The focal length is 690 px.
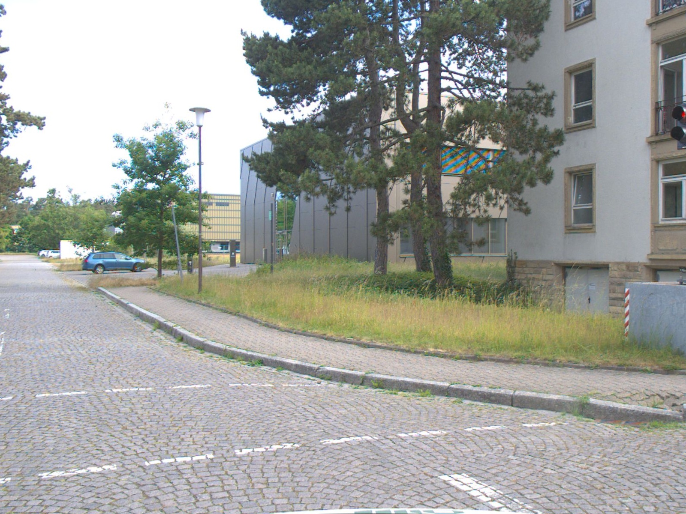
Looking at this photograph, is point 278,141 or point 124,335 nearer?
point 124,335

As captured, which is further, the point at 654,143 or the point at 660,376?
the point at 654,143

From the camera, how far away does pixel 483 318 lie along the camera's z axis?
1220 centimetres

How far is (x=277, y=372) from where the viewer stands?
977 cm

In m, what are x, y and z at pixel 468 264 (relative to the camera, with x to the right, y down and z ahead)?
(6.56, 0.39, 35.92)

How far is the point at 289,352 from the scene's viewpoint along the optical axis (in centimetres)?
1068

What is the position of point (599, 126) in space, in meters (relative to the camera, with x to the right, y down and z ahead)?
(8.77, -4.28, 23.34)

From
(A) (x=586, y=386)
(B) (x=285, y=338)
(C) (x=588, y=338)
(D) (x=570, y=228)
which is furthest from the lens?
(D) (x=570, y=228)

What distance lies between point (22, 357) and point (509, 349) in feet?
23.6

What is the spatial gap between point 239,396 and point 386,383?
6.85 ft

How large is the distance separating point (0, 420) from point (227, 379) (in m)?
2.91

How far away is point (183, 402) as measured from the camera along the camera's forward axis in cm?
737

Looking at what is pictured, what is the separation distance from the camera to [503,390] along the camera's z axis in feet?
26.3

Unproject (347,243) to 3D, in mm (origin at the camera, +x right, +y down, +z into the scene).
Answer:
(281, -777, 42325)

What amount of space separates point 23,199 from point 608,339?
72305 mm

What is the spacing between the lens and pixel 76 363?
9.89m

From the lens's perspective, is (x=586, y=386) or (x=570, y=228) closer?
(x=586, y=386)

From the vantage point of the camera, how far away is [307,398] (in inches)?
304

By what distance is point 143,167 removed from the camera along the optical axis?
102ft

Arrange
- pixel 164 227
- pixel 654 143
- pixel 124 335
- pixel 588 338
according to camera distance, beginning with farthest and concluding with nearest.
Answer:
pixel 164 227 → pixel 654 143 → pixel 124 335 → pixel 588 338

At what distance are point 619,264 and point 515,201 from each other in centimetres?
402

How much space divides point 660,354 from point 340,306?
19.6ft

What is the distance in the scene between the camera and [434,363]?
9.70m
